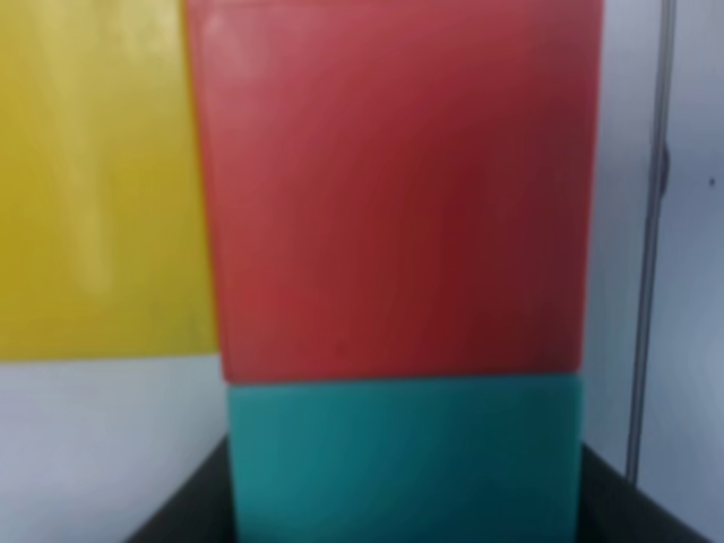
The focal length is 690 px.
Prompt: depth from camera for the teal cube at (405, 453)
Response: The camera is separated from the teal cube at (405, 453) by 84 millimetres.

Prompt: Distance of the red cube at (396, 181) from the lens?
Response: The camera is separated from the red cube at (396, 181) by 75 millimetres.

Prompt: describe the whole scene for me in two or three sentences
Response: A close-up, slightly blurry view shows a red block face directly above a teal one, with a flat yellow area to the left. The background is a pale grey surface with a thin dark line running down the right side. Dark shapes, probably the gripper, show on both sides of the teal block at the bottom.

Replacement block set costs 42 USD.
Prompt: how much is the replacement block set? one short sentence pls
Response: The replacement block set costs 42 USD.

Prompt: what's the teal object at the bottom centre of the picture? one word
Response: Block

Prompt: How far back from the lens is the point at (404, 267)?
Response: The distance from the camera to the point at (404, 267) is 77 millimetres.

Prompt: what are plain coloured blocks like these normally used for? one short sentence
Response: They're normally used for stacking and building.

